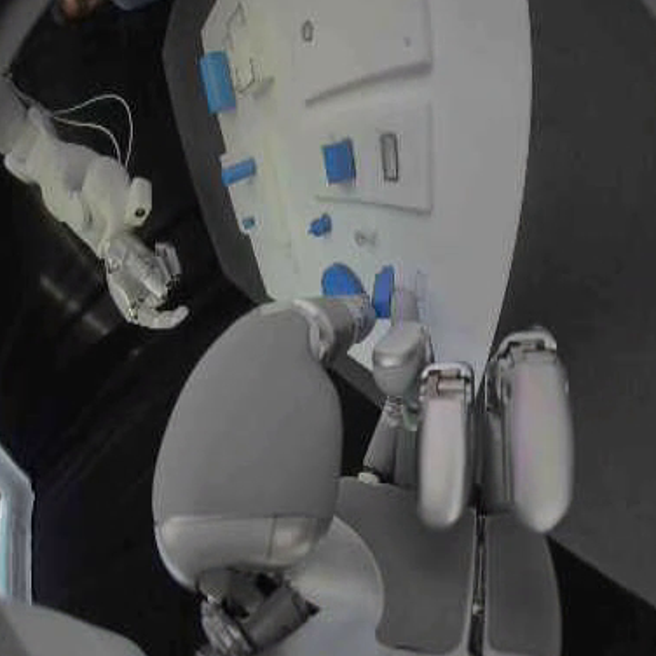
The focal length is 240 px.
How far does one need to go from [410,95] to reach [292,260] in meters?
0.228

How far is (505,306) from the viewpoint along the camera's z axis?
0.419ft

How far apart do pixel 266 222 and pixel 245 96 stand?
0.134 m

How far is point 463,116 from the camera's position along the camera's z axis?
0.305 ft

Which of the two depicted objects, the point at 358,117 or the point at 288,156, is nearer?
the point at 358,117

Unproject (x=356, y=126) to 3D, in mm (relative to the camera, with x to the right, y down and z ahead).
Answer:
(17, -110, 140)

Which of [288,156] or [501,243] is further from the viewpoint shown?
[288,156]

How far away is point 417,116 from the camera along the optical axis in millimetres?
109

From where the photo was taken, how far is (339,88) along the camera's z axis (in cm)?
13.1

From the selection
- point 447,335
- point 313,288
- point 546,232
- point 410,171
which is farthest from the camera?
point 313,288

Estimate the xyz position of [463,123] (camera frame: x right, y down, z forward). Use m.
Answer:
(0.068, -0.088, 0.095)

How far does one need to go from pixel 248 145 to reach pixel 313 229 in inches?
5.30

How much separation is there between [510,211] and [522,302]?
4.9cm

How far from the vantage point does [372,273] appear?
8.29 inches

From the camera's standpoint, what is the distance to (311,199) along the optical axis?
0.719 feet

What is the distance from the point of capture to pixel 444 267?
5.95 inches

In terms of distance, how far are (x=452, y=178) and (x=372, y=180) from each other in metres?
0.056

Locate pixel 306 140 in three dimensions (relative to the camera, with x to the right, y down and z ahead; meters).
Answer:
(-0.021, -0.128, 0.181)

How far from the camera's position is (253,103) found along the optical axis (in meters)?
0.206

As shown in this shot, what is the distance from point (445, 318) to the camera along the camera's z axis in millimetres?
171

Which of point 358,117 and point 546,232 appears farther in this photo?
point 358,117

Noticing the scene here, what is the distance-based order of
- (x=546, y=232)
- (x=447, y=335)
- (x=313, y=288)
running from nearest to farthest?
(x=546, y=232) → (x=447, y=335) → (x=313, y=288)

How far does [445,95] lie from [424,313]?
0.132 m
